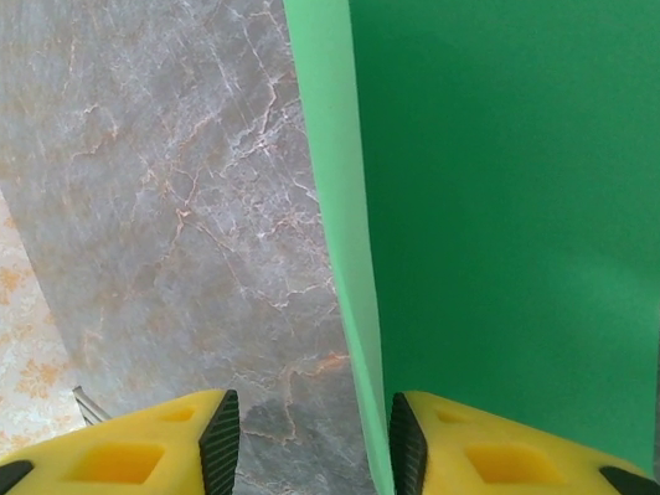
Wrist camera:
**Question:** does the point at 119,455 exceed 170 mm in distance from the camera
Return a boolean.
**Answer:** False

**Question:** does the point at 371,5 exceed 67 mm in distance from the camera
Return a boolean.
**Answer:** True

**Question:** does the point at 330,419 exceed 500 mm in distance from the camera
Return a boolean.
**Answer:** False

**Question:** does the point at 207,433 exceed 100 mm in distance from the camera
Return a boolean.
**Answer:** False

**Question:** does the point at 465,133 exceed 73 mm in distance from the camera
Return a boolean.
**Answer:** True

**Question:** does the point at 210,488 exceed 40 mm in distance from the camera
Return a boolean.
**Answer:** True

